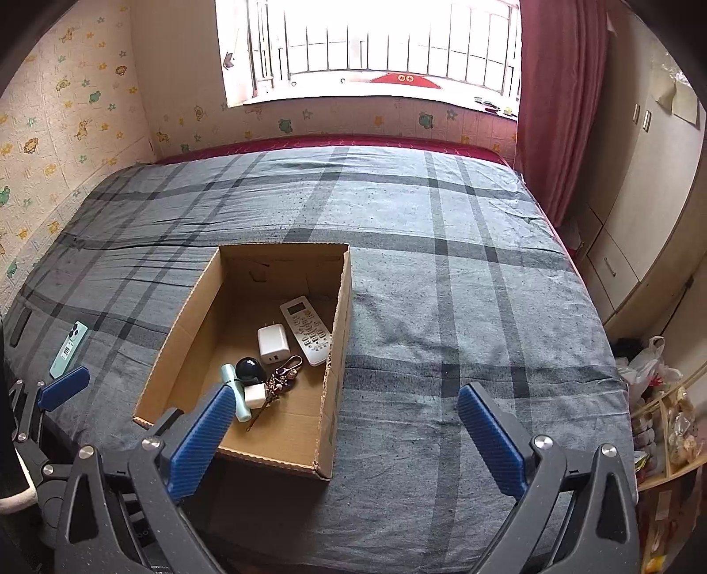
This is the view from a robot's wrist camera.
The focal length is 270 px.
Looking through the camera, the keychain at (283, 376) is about 36cm away.
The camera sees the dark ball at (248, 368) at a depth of 34cm.
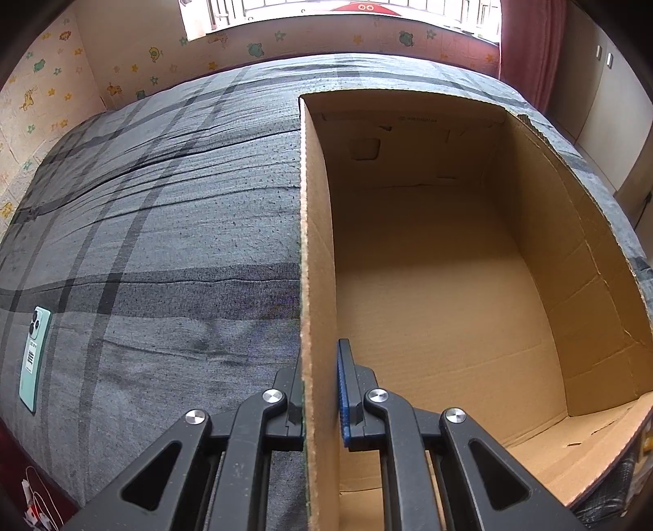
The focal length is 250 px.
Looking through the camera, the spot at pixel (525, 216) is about 19cm away.
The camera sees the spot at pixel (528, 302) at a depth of 18cm.
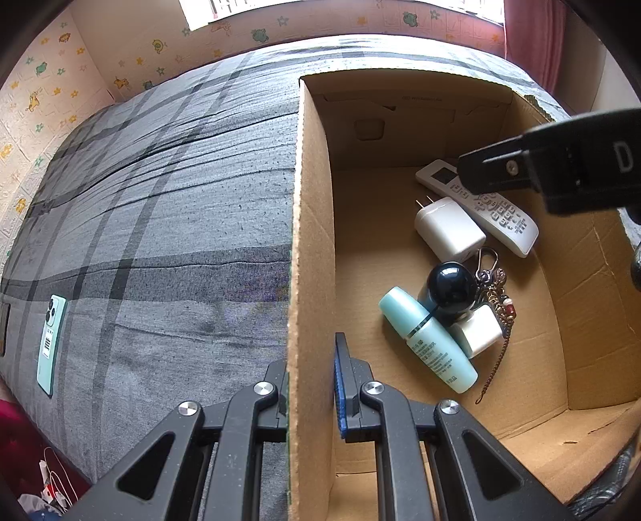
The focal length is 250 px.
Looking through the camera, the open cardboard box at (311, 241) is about 9cm away.
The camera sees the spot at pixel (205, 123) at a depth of 37cm.
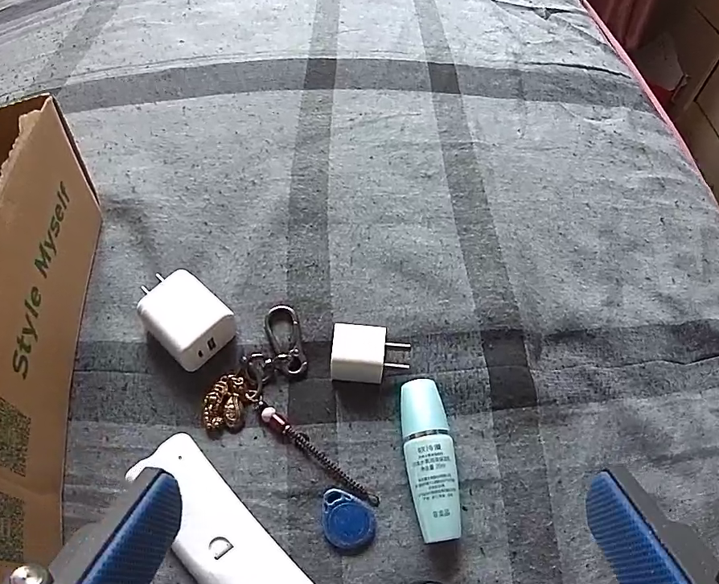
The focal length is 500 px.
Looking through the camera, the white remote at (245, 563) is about 21cm away.
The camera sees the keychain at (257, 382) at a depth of 28cm.
